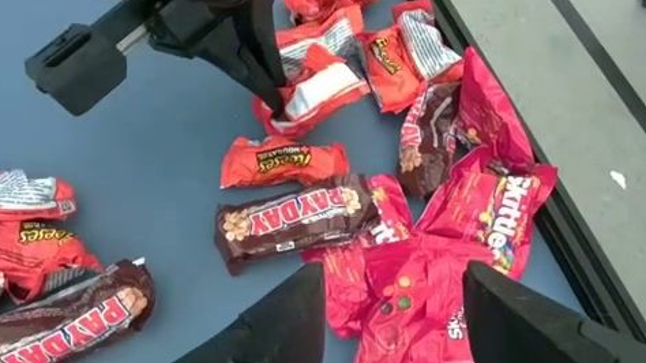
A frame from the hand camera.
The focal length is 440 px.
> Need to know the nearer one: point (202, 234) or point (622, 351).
Point (622, 351)
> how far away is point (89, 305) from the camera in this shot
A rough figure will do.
Approx. 22cm
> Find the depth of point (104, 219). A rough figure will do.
Approx. 26cm
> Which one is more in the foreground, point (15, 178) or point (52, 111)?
Point (15, 178)
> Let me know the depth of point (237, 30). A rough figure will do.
Approx. 25cm
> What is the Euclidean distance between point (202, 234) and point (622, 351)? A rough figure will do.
Approx. 23cm
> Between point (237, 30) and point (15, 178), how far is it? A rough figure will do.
Approx. 14cm
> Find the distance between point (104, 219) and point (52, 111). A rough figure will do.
Approx. 8cm
